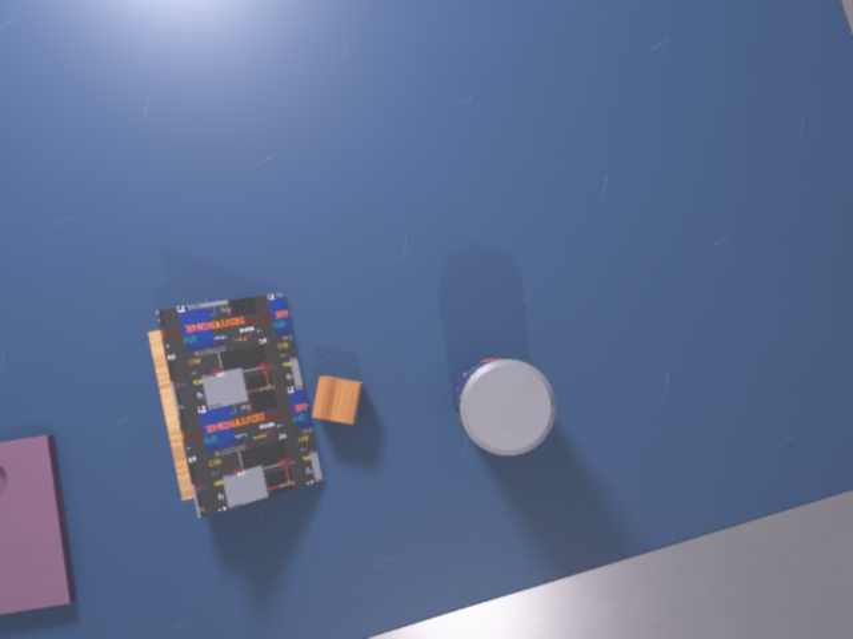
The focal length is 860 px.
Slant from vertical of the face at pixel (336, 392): 90°
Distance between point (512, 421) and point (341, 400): 154 millimetres
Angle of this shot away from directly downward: 2°
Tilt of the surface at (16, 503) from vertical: 90°
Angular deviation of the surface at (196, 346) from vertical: 52°
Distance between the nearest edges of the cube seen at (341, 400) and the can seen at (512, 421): 76 millimetres
